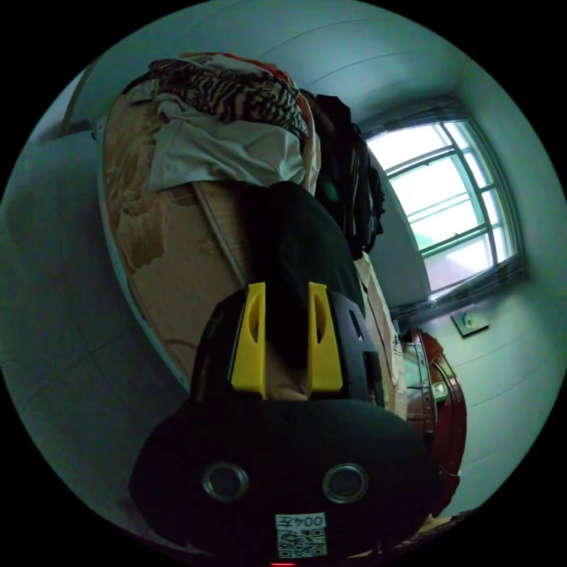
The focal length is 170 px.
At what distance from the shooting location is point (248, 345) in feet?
0.250

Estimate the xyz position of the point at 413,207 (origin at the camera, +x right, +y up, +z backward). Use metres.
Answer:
(2.169, 1.360, -2.110)

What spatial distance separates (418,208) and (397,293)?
1526 mm

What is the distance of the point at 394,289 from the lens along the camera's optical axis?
2.551 meters

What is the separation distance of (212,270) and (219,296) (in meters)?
0.041

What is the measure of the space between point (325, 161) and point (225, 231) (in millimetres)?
579

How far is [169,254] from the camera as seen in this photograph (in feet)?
0.631

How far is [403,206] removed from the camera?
2172mm

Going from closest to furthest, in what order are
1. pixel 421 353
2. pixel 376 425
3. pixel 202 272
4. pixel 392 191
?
1. pixel 376 425
2. pixel 202 272
3. pixel 421 353
4. pixel 392 191

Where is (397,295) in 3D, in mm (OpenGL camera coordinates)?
(2000, -118, -2545)

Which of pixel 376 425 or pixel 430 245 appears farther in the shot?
pixel 430 245

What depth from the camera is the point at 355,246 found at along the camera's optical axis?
76.5 cm

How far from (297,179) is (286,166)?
6.7 cm

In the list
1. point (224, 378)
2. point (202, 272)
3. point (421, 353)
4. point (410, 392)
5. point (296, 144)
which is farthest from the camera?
point (421, 353)

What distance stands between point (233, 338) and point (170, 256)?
18.6 centimetres

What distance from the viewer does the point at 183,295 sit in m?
0.193

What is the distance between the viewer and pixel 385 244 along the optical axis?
2399mm

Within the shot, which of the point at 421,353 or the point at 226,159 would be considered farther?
the point at 421,353

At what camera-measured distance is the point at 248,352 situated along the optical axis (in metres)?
0.073

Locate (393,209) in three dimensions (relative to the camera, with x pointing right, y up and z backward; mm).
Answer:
(1750, 1256, -2160)

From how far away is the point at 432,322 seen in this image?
2234mm

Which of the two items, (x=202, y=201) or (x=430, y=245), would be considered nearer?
(x=202, y=201)

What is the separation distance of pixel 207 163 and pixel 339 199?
23.49 inches
